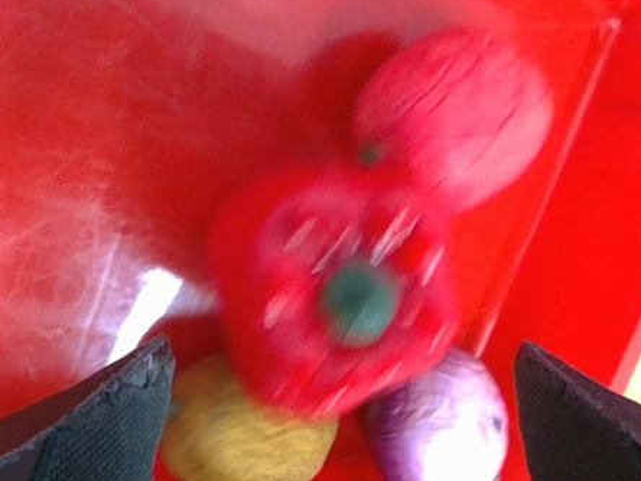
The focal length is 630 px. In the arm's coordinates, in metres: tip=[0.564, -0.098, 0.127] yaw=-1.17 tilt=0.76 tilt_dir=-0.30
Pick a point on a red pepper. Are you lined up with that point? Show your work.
Red pepper: at (331, 234)
Spot straight below the gripper: (279, 304)
Offset right in the picture ~ 0.019 m
Offset up in the picture ~ 0.018 m
Picture right, in the arm's axes = (cos(yaw), sin(yaw)) = (cos(-1.17), sin(-1.17)) = (0.390, -0.921)
Picture up, in the arm's axes = (-sin(yaw), cos(yaw)) = (0.921, 0.390)
Move = offset right * picture right + offset up * picture up = 0.019 * (0.390, -0.921) + 0.018 * (0.921, 0.390) = (0.024, -0.010) m
New position = tip + move = (0.564, -0.098) + (0.024, -0.010) = (0.588, -0.108) m
Distance to move = sqrt(0.024**2 + (-0.010)**2) = 0.026 m
Lined up (within 0.02 m)? 0.026 >= 0.02, so no
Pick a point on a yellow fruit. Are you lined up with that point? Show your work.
Yellow fruit: at (246, 454)
Spot straight below the gripper: (279, 304)
Offset right in the picture ~ 0.000 m
Offset up in the picture ~ -0.066 m
Picture right, in the arm's axes = (cos(yaw), sin(yaw)) = (cos(-1.17), sin(-1.17)) = (0.390, -0.921)
Picture up, in the arm's axes = (-sin(yaw), cos(yaw)) = (0.921, 0.390)
Move = offset right * picture right + offset up * picture up = 0.000 * (0.390, -0.921) + (-0.066) * (0.921, 0.390) = (-0.061, -0.026) m
New position = tip + move = (0.564, -0.098) + (-0.061, -0.026) = (0.503, -0.124) m
Distance to move = sqrt((-0.061)**2 + (-0.026)**2) = 0.066 m
Lined up (within 0.02 m)? 0.066 >= 0.02, so no
